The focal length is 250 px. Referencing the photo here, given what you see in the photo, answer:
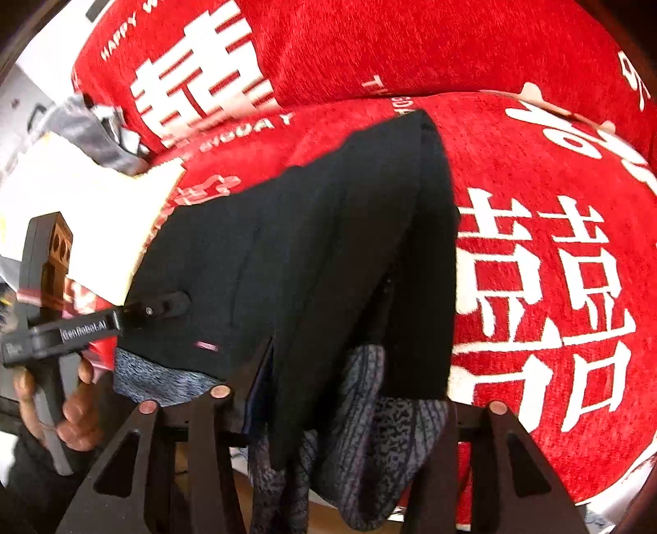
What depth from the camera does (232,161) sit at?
0.371 meters

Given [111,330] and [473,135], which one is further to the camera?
[473,135]

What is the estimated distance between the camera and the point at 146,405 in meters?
0.062

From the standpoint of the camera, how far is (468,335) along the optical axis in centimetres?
15.0

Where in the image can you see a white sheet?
(78, 209)

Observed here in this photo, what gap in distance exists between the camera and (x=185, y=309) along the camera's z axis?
17.0 cm

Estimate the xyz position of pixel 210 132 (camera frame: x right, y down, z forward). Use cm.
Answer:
(-25.3, -33.6, 46.0)

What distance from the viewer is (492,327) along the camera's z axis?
14.6 centimetres

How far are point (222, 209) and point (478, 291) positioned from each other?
21.0cm

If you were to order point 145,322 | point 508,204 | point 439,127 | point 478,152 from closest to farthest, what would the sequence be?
point 145,322 < point 508,204 < point 478,152 < point 439,127

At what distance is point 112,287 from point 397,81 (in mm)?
579

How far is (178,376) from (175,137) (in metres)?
0.611

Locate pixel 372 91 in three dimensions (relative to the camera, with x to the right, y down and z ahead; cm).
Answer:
(8.3, -31.2, 32.7)

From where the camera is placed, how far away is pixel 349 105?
1.143 ft

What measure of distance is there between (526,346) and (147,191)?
624 mm

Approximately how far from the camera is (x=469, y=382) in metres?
0.138

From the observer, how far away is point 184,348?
0.518 ft

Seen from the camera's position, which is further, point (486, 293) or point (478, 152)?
point (478, 152)
